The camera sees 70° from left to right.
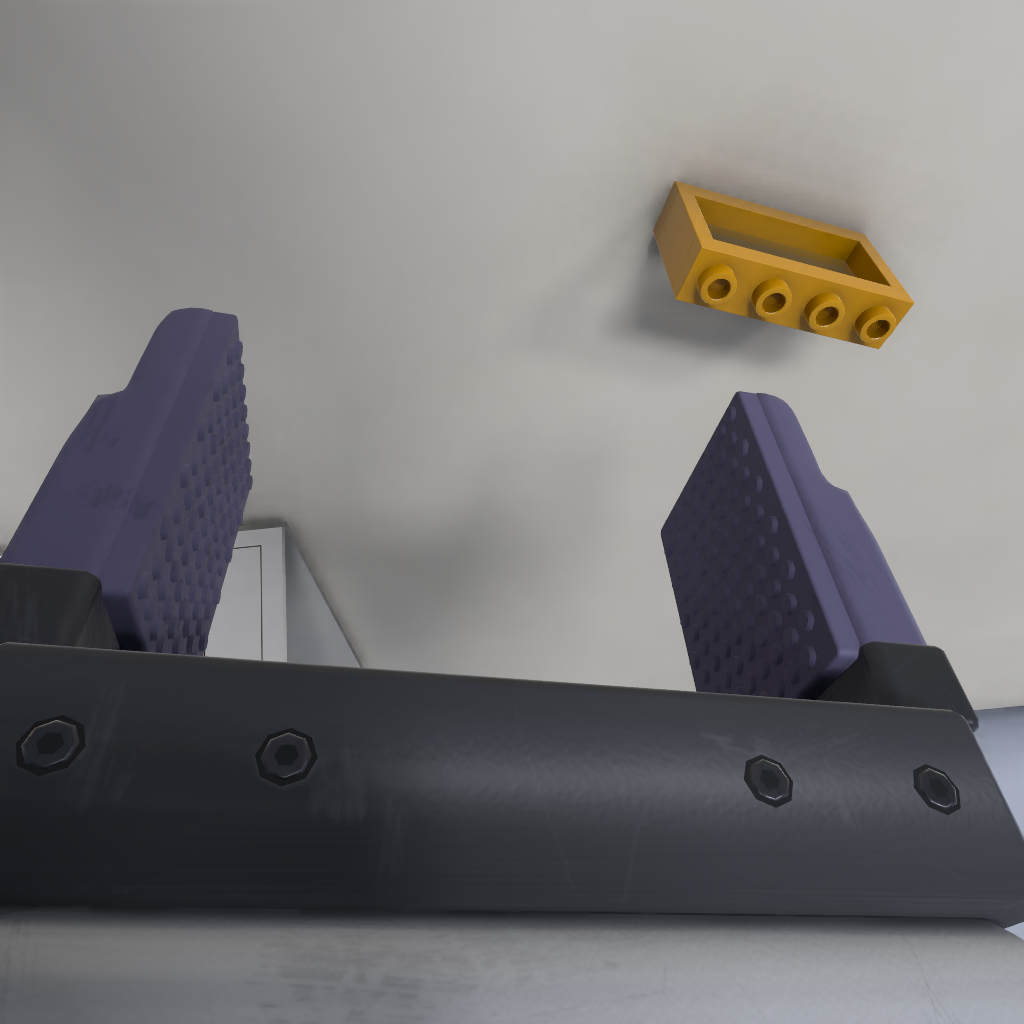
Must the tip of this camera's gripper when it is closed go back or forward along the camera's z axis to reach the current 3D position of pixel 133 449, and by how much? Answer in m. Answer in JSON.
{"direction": "back", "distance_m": 0.044}

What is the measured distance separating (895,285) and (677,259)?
0.06 meters

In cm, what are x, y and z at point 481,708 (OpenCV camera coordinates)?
(-0.3, 1.8, 6.6)

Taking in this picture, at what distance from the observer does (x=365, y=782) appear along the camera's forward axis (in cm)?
6.0

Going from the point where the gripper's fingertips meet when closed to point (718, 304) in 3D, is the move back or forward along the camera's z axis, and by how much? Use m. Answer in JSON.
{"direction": "forward", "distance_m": 0.060}

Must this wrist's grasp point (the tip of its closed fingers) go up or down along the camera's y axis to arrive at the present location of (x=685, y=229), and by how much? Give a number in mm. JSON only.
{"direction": "up", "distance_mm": 62}

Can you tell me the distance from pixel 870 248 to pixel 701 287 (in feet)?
0.22

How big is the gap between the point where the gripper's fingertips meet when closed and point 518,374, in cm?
13.2

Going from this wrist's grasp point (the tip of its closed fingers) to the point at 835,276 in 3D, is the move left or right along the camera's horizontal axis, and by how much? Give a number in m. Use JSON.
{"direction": "right", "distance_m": 0.091}

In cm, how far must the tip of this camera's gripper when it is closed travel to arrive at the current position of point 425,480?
16.8

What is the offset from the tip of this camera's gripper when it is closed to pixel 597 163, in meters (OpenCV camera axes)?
(0.029, -0.085, 0.074)

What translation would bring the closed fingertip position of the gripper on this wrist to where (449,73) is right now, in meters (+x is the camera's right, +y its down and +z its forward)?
(-0.011, -0.099, 0.056)

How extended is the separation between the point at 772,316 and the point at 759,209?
4.0 centimetres

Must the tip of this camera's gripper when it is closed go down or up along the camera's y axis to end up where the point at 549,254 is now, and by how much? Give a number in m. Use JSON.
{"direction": "up", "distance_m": 0.066}

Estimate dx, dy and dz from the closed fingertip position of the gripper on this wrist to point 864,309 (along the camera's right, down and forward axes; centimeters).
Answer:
(10.1, -4.2, 6.7)

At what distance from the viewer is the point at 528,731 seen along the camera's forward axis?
0.07 meters

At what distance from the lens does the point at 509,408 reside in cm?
26.9

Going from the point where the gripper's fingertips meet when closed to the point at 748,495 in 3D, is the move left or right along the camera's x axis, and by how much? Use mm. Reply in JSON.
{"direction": "right", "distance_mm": 43}

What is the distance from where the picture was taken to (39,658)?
6.1 centimetres

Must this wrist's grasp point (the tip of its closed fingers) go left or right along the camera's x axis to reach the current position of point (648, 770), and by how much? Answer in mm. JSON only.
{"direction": "right", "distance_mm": 18}
